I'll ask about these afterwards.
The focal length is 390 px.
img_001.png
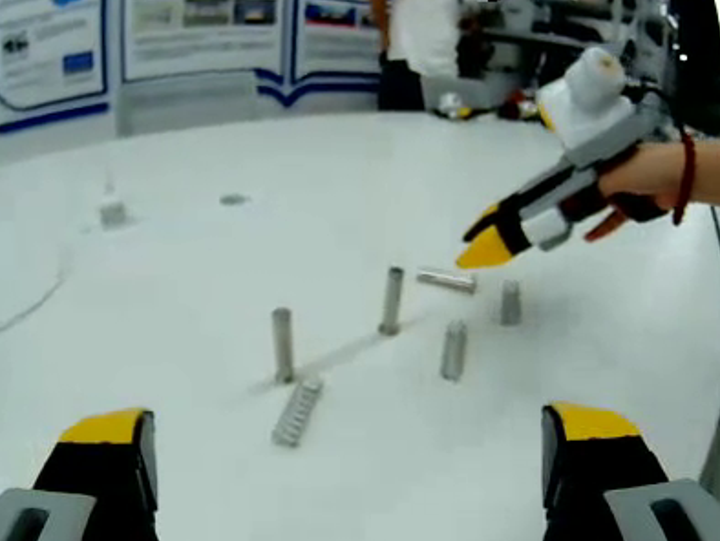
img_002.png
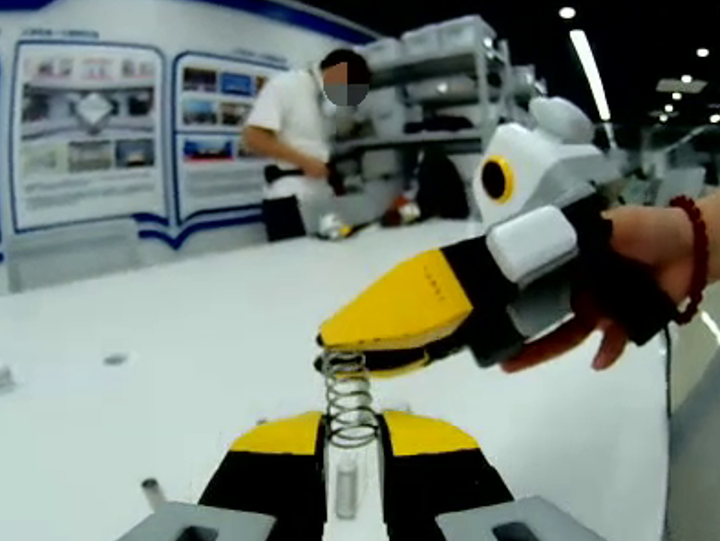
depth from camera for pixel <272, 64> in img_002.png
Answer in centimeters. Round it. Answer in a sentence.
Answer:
Seen from the camera, pixel <272, 64> in img_002.png lies at a depth of 255 cm.
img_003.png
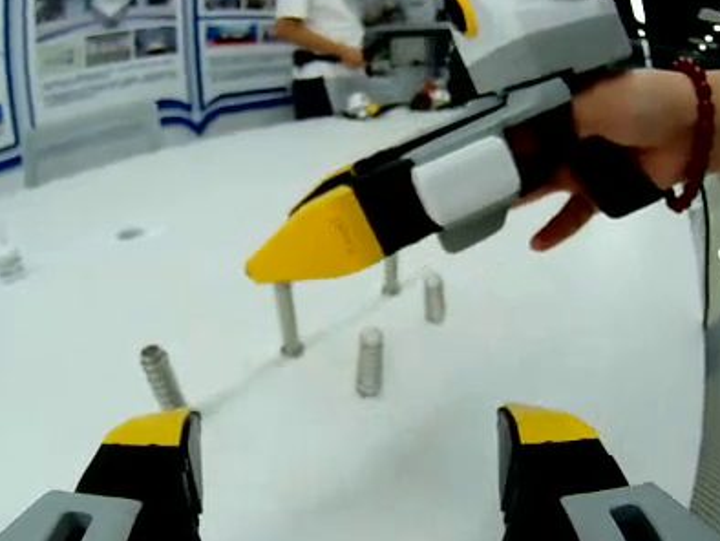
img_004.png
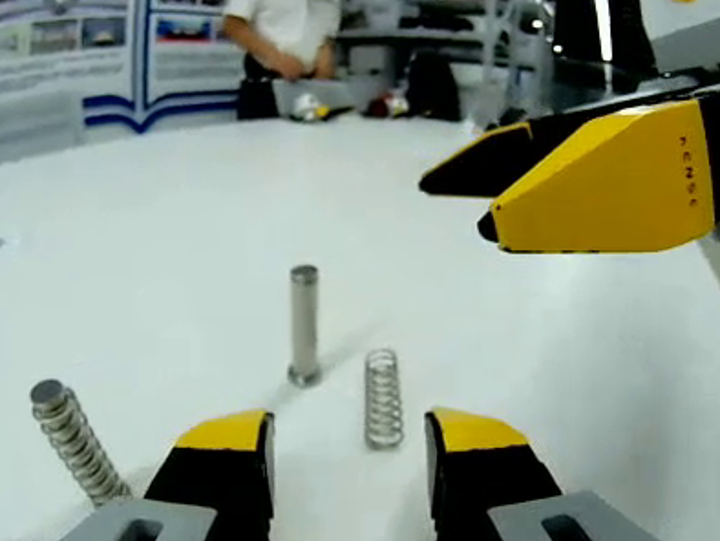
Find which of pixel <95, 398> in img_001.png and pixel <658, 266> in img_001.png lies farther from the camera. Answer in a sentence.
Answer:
Between pixel <95, 398> in img_001.png and pixel <658, 266> in img_001.png, the object deeper in the scene is pixel <658, 266> in img_001.png.
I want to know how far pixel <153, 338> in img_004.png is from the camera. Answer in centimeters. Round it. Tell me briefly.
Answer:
The camera depth at pixel <153, 338> in img_004.png is 19 cm.
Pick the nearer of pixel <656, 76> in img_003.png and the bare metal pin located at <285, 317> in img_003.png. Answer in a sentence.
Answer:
Of pixel <656, 76> in img_003.png and the bare metal pin located at <285, 317> in img_003.png, the camera is closer to pixel <656, 76> in img_003.png.
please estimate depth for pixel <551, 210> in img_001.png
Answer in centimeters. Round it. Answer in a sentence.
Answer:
The estimated depth of pixel <551, 210> in img_001.png from the camera is 25 cm.
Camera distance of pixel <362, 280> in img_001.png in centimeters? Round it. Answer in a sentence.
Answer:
Pixel <362, 280> in img_001.png appears at a camera distance of 37 cm.
